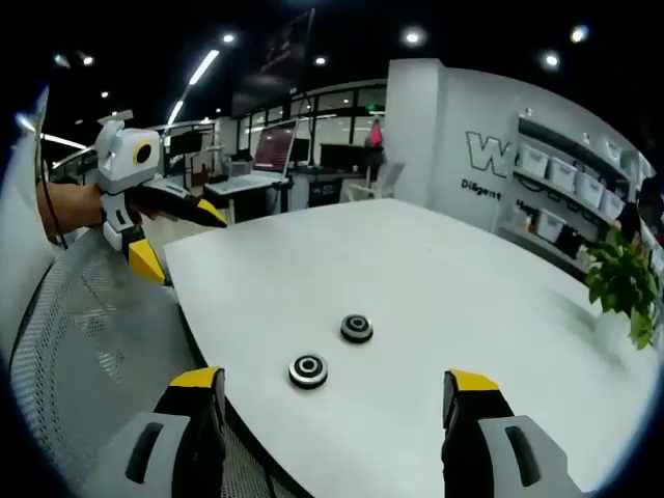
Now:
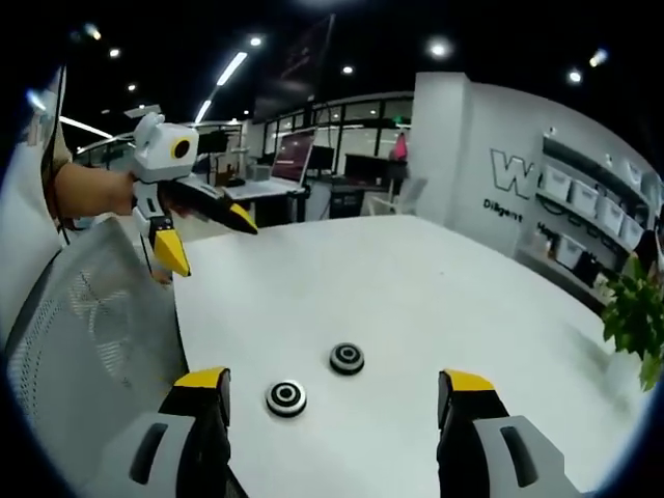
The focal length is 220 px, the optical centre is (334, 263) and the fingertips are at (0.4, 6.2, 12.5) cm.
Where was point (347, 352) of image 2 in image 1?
[356, 322]
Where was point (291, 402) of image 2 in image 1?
[313, 373]
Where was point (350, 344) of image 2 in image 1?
[358, 315]
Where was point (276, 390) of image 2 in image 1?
[299, 363]
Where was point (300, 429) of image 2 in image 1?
[324, 400]
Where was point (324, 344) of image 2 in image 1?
[332, 318]
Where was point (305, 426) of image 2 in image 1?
[328, 397]
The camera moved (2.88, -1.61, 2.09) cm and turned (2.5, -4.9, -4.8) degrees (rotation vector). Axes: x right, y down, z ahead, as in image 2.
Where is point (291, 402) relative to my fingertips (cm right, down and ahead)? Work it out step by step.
In image 1: (313, 373)
Lens distortion: too large to triangulate
Depth by eye ≈ 18.4 cm
Right of the camera ≈ -4.3 cm
Down from the camera ≈ 13.7 cm
Offset = (right, down, depth) - fingertips = (-4.3, 13.7, 18.4) - (0.4, 6.2, 12.5) = (-4.7, 7.5, 5.9) cm
Between the fingers? no
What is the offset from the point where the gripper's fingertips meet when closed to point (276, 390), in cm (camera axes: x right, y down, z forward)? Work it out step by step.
In image 1: (299, 363)
Lens distortion: too large to triangulate
Depth by eye ≈ 19.2 cm
Right of the camera ≈ -5.9 cm
Down from the camera ≈ 12.9 cm
Offset = (right, down, depth) - fingertips = (-5.9, 12.9, 19.2) - (0.4, 6.2, 12.5) = (-6.3, 6.7, 6.7) cm
Between the fingers? no
